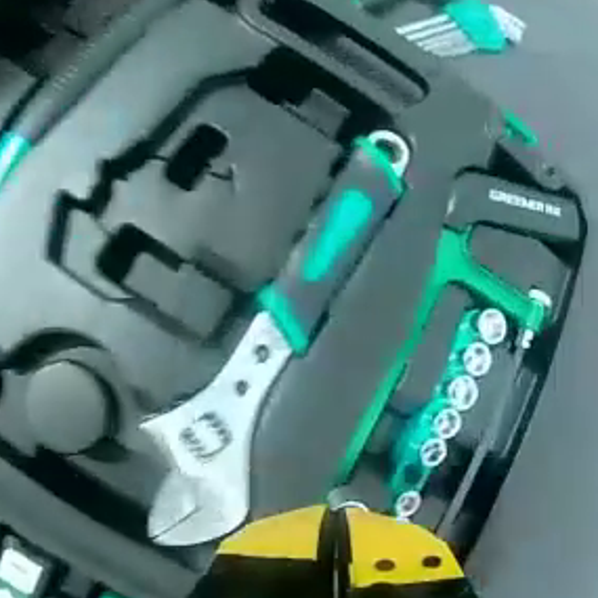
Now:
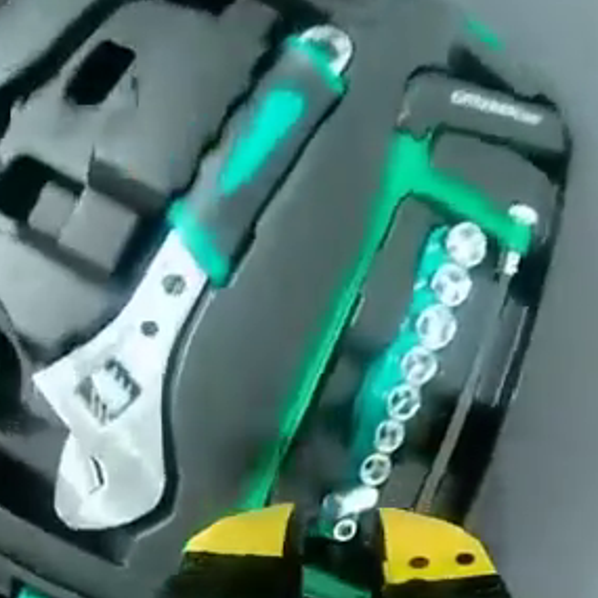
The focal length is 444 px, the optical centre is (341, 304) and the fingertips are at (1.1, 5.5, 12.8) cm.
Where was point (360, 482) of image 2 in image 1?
[395, 512]
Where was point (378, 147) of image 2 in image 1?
[428, 242]
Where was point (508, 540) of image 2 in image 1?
[511, 565]
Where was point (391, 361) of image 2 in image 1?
[425, 419]
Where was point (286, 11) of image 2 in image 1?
[355, 108]
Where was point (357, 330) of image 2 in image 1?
[401, 393]
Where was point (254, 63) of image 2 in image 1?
[331, 163]
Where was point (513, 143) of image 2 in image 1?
[536, 234]
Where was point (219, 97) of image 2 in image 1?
[301, 192]
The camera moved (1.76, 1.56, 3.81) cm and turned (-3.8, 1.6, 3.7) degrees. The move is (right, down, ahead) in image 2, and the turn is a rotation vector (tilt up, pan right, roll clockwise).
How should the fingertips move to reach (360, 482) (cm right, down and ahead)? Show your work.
In image 1: (395, 512)
Lens distortion: too large to triangulate
Depth ≈ 14.5 cm
Right of the camera ≈ 0.6 cm
Down from the camera ≈ 6.2 cm
Offset = (right, down, depth) - fingertips = (0.6, 6.2, 14.5) - (1.1, 5.5, 12.8) = (-0.5, 0.7, 1.7) cm
If I closed now, would that point be between the fingertips? no
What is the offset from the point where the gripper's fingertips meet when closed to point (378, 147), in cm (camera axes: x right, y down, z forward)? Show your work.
In image 1: (428, 242)
Lens distortion: too large to triangulate
Depth ≈ 15.8 cm
Right of the camera ≈ 1.4 cm
Down from the camera ≈ -5.8 cm
Offset = (right, down, depth) - fingertips = (1.4, -5.8, 15.8) - (1.1, 5.5, 12.8) = (0.3, -11.3, 3.0) cm
If I closed now, would that point be between the fingertips? no
